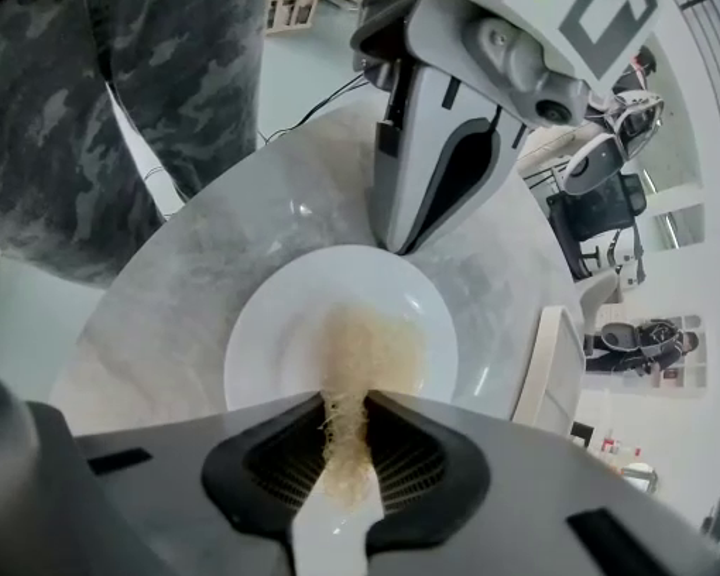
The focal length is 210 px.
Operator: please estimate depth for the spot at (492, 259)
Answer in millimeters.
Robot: 205 millimeters, roughly.
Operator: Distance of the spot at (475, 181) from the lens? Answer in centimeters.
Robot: 10.9 centimeters, roughly.
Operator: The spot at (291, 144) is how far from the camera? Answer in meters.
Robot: Roughly 0.130 meters from the viewpoint.
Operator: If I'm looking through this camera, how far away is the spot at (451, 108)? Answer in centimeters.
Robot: The depth is 7.0 centimeters.
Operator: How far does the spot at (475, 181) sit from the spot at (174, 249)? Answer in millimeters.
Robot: It comes to 176 millimeters.
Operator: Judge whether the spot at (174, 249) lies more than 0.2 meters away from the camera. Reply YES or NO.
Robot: NO.
